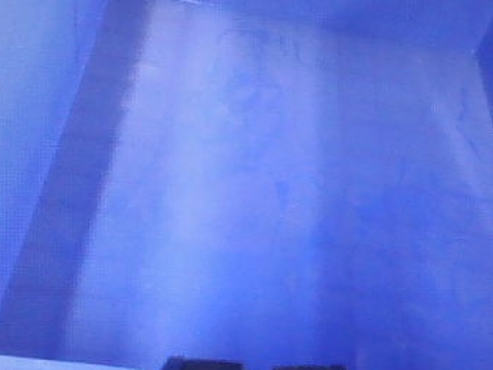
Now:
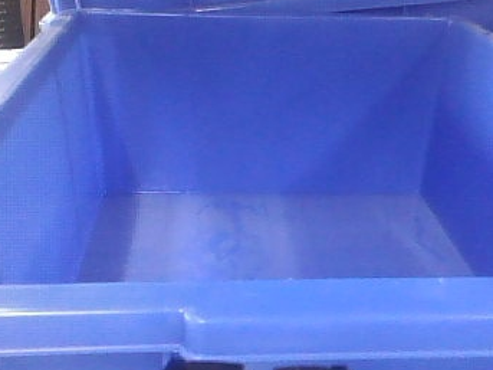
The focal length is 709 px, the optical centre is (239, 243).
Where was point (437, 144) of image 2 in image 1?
out of view
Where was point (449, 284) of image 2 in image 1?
out of view
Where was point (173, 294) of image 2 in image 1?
out of view
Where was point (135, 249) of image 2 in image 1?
[140, 81]
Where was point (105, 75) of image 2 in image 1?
out of view
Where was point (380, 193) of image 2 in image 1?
[430, 46]
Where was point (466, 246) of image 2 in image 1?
out of view
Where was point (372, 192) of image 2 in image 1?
[422, 43]
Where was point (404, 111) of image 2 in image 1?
out of view
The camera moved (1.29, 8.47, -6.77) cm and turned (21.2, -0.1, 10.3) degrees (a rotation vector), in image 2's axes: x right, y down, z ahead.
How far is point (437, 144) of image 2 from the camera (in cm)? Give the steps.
In image 1: out of view, so can't triangulate
Depth by eye: about 64.7 cm
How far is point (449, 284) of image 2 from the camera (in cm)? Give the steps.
In image 1: out of view, so can't triangulate
Depth by eye: about 22.1 cm
